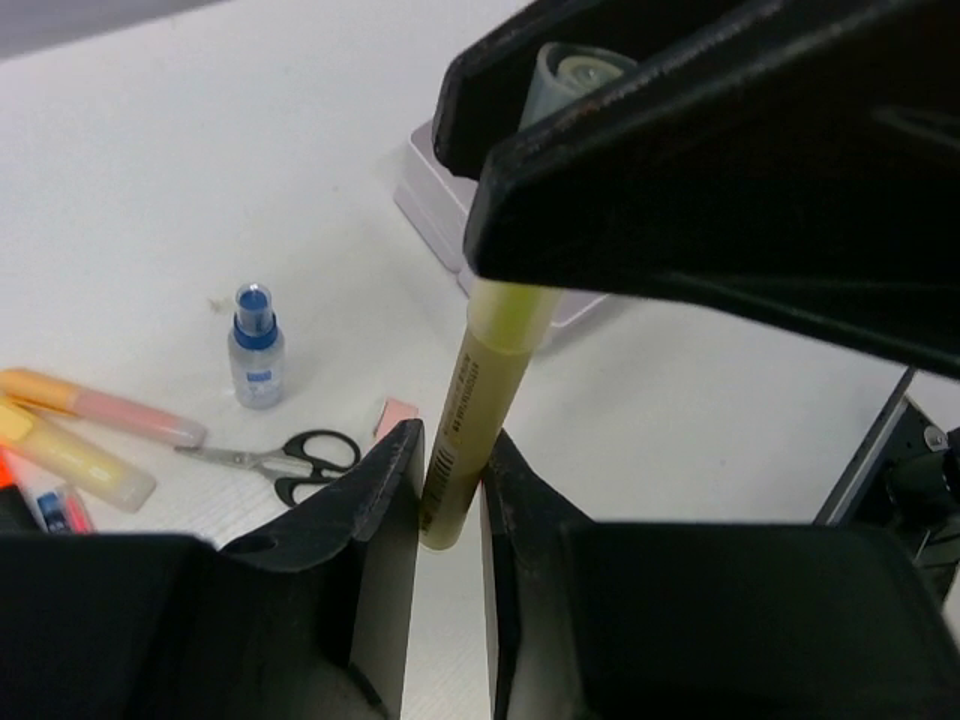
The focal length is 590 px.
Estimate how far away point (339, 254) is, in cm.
46.5
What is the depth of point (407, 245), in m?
0.49
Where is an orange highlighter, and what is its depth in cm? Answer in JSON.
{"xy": [24, 386], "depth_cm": 34.3}
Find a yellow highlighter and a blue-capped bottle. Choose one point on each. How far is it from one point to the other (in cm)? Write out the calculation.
Yellow highlighter: at (27, 435), depth ≈ 33.8 cm
Blue-capped bottle: at (255, 341), depth ≈ 31.4 cm
Gap across the image ≈ 15.3 cm
Depth gap = 33.8 - 31.4 = 2.4 cm
Total distance = sqrt(gap across the image^2 + depth gap^2) = sqrt(15.3^2 + 2.4^2) = 15.5 cm
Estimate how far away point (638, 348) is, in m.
0.52
